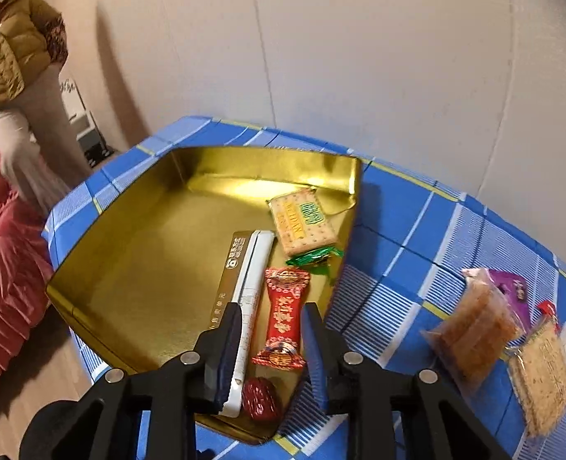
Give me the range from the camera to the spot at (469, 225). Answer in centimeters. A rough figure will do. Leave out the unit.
24
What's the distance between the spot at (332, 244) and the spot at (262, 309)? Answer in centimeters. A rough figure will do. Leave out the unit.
8
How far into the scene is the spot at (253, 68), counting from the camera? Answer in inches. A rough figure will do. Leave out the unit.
17
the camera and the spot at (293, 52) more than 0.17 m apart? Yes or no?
Yes
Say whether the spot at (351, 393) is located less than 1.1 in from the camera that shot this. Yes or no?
No
